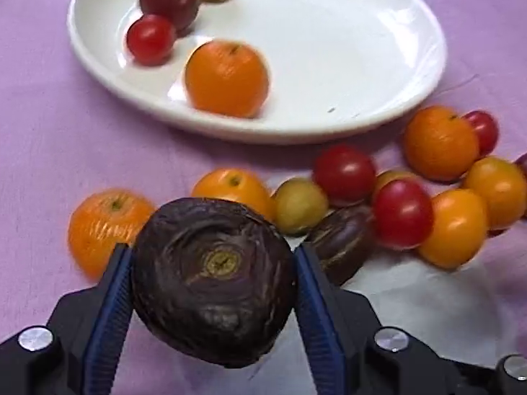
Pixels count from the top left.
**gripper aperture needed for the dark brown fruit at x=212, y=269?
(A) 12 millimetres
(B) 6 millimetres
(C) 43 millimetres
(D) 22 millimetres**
(C)

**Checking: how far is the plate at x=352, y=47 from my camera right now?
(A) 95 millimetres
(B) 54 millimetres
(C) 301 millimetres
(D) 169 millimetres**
(C)

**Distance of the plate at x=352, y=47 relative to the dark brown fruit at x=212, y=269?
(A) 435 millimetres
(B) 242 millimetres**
(B)

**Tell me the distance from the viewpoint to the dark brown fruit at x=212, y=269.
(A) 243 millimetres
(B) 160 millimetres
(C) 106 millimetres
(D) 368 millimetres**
(C)

